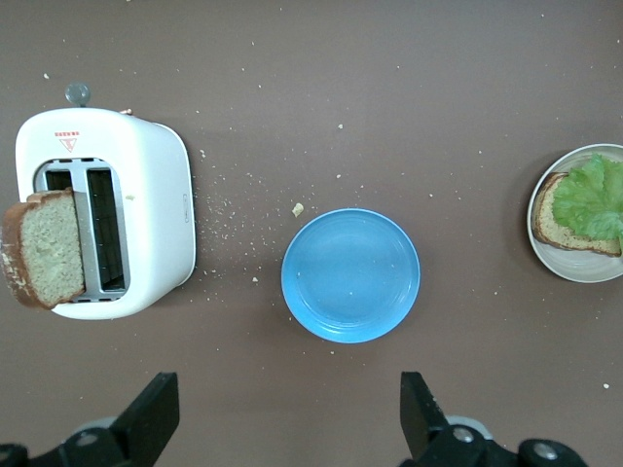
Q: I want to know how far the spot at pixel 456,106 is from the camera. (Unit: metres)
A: 0.527 m
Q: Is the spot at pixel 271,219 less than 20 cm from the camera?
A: no
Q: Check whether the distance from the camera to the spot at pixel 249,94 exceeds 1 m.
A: no
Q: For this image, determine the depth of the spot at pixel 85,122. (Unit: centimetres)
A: 36.6 cm
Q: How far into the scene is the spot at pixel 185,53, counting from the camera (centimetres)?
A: 51.1 cm
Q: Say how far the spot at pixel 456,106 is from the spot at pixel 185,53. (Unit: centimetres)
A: 38.1 cm
